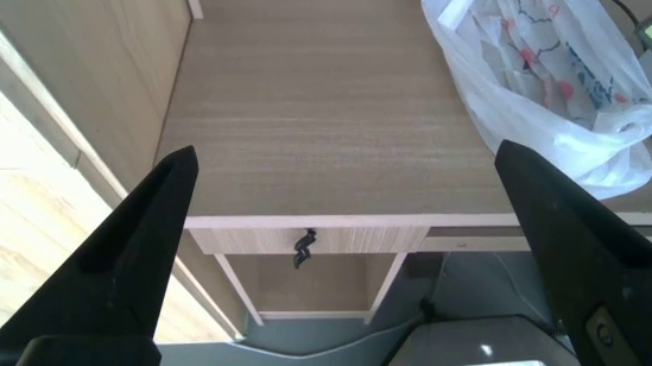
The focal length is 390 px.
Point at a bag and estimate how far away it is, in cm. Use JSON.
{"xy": [558, 95], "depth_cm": 47.2}
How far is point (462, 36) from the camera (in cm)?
52.7
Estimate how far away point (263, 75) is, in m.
0.507
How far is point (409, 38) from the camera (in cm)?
54.8
